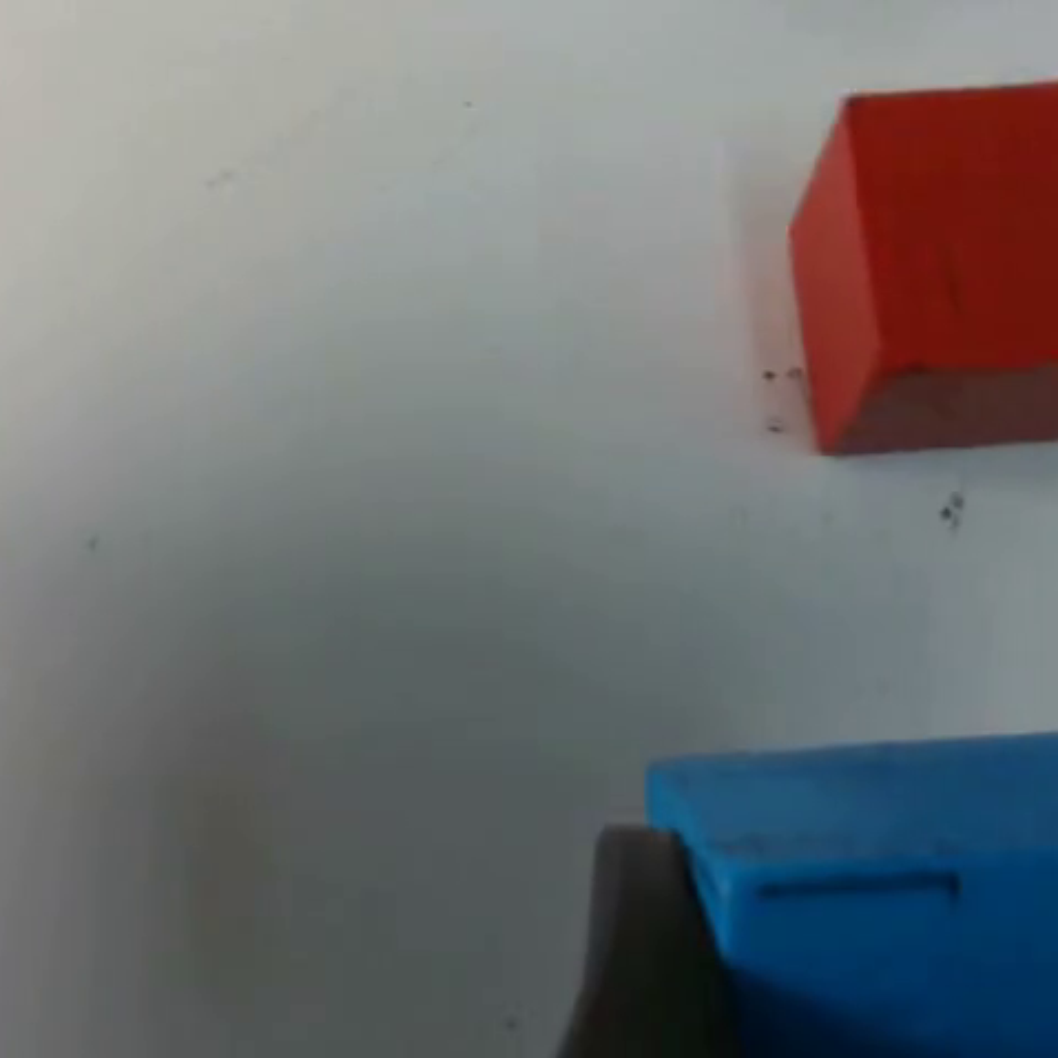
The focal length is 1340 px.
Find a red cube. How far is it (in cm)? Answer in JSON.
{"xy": [977, 262], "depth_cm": 22.0}
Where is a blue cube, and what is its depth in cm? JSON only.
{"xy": [932, 884], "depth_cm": 9.3}
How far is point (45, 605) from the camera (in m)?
0.268
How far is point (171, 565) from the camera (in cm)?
26.9
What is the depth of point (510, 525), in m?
0.267
